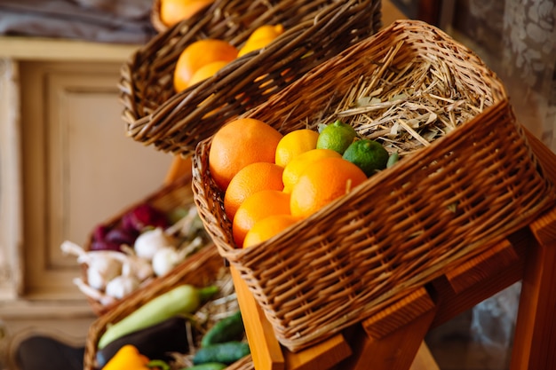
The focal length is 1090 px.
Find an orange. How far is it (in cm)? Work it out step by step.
Location: (323, 185)
Edge pixels: (289, 206), (355, 165)
Size in the image = √((355 - 289)² + (206 - 165)²) = 78 px
Actual size ≈ 7.7 cm
Distance from the camera = focal length · actual size / size in the image = 1090 · 7.7 / 78 = 107.6 cm
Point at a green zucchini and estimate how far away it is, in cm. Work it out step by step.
Location: (158, 310)
Edge pixels: (99, 340), (216, 287)
Size in the image = √((216 - 99)² + (340 - 287)²) = 128 px
Actual size ≈ 20.6 cm
Distance from the camera = focal length · actual size / size in the image = 1090 · 20.6 / 128 = 175.4 cm
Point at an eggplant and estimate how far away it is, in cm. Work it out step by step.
Location: (151, 341)
Edge pixels: (97, 354), (186, 332)
Size in the image = √((186 - 97)² + (354 - 332)²) = 92 px
Actual size ≈ 14.3 cm
Distance from the camera = focal length · actual size / size in the image = 1090 · 14.3 / 92 = 169.4 cm
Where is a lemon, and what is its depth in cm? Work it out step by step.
Location: (302, 165)
Edge pixels: (281, 181), (330, 149)
Size in the image = √((330 - 281)² + (181 - 149)²) = 59 px
Actual size ≈ 6.1 cm
Distance from the camera = focal length · actual size / size in the image = 1090 · 6.1 / 59 = 112.7 cm
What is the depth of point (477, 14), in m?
1.67
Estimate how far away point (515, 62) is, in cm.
152.5
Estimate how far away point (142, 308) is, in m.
1.76
